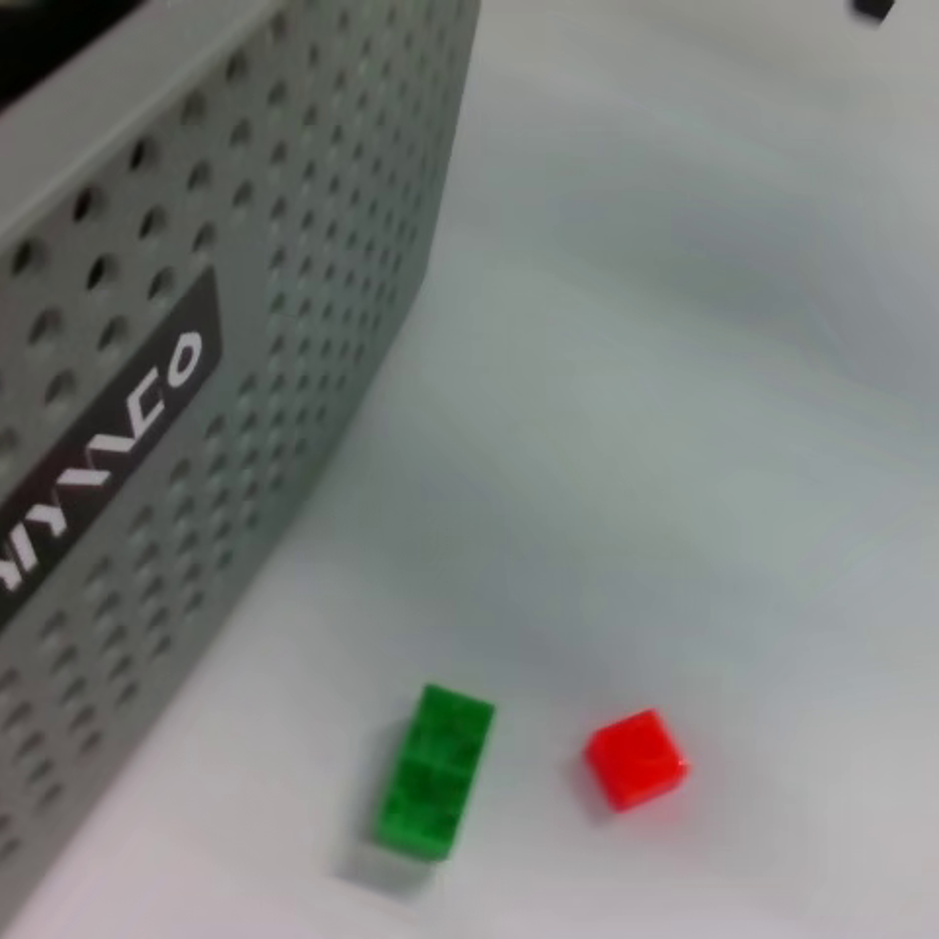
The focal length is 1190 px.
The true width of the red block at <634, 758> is 17 mm.
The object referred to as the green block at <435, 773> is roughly 32 mm long.
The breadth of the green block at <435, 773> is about 15 mm.
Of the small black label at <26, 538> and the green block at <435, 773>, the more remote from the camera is the green block.
